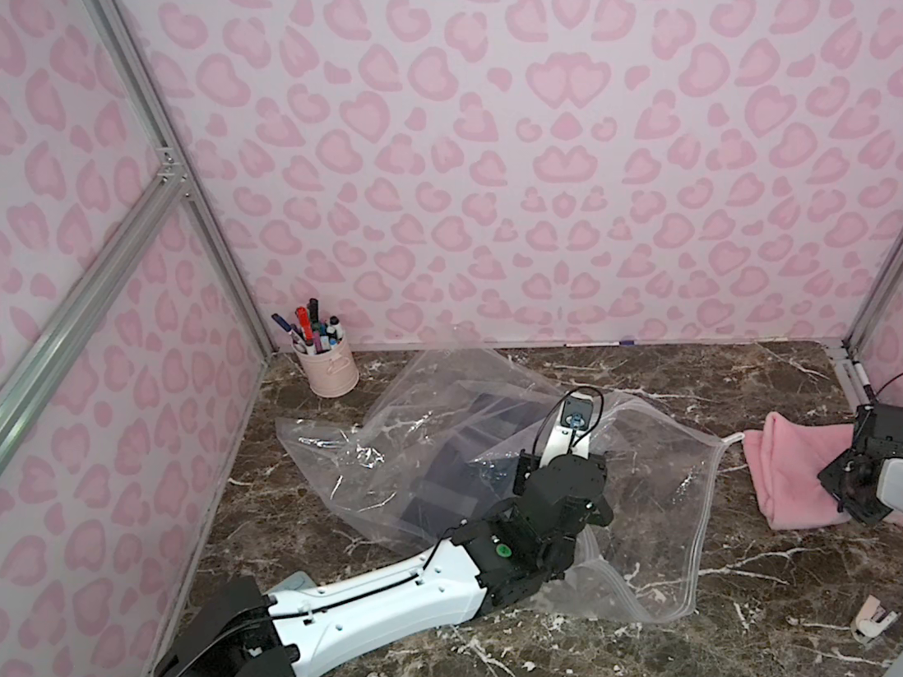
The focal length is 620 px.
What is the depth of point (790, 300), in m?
1.194
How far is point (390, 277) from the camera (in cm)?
115.1
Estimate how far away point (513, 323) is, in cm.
123.9
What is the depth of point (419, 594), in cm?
52.5
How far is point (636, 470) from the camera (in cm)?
104.7
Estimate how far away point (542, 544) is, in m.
0.578
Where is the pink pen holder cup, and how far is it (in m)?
(335, 371), 1.104 m
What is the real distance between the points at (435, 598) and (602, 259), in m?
0.772
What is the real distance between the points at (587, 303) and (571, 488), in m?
0.687
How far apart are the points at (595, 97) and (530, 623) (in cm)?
77.6
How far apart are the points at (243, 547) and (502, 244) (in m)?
0.661
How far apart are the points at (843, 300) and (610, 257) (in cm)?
47.1
